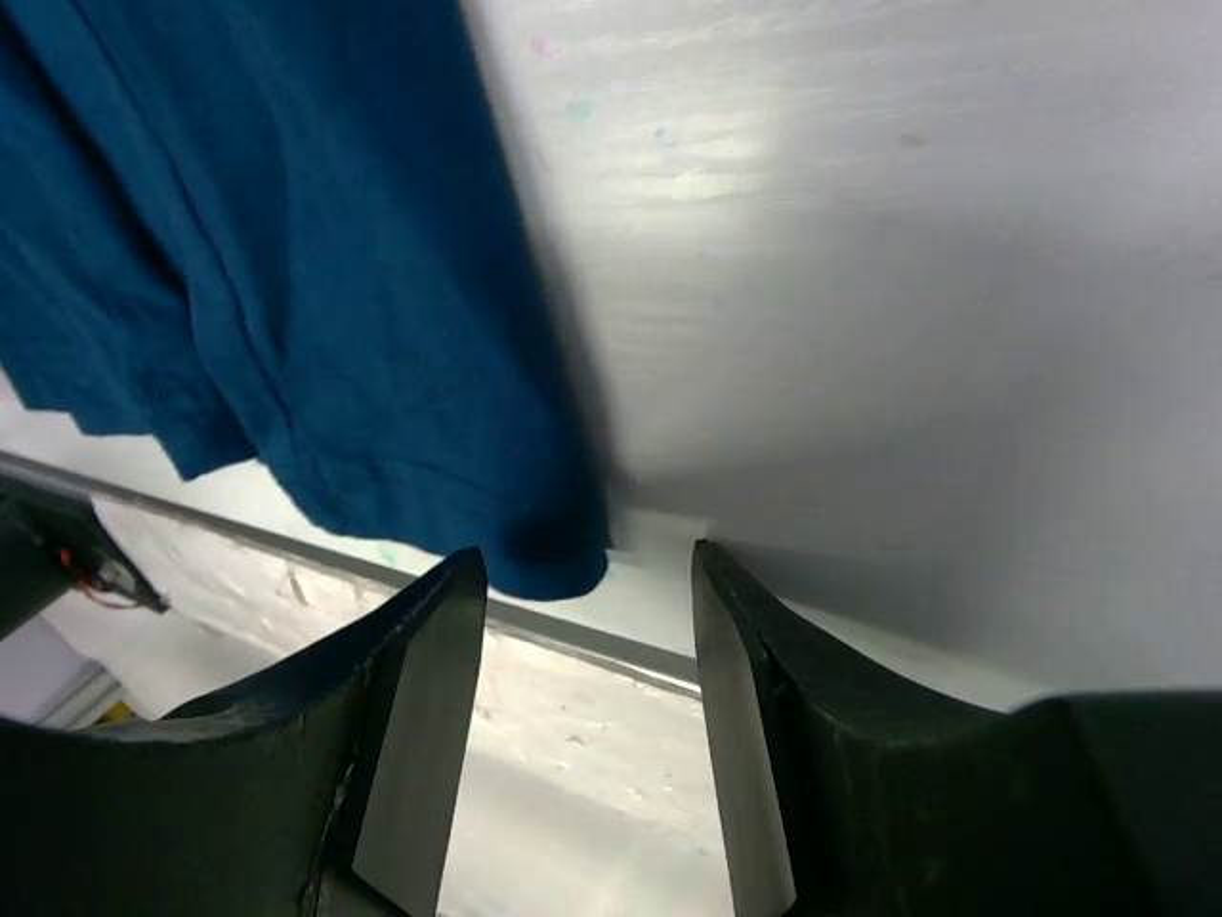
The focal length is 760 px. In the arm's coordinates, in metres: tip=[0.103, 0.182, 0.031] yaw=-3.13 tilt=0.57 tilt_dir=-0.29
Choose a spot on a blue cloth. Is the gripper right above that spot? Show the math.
Blue cloth: at (264, 256)
Where the gripper would land: (616, 528)
Gap right in the picture ≈ -0.078 m
Gap up in the picture ≈ 0.045 m
Picture right, in the arm's axes = (cos(yaw), sin(yaw)) = (cos(-3.13), sin(-3.13)) = (-1.000, -0.012)
Picture up, in the arm's axes = (-sin(yaw), cos(yaw)) = (0.012, -1.000)
Move = gap right × picture right + gap up × picture up = -0.078 × (-1.000, -0.012) + 0.045 × (0.012, -1.000) = (0.079, -0.044) m
Goal = tip + move = (0.103, 0.182) + (0.079, -0.044) = (0.182, 0.138) m
Length of the move = √(0.079² + (-0.044)²) = 0.090 m
Lined up (within 0.02 m)? 0.090 ≥ 0.02, so no
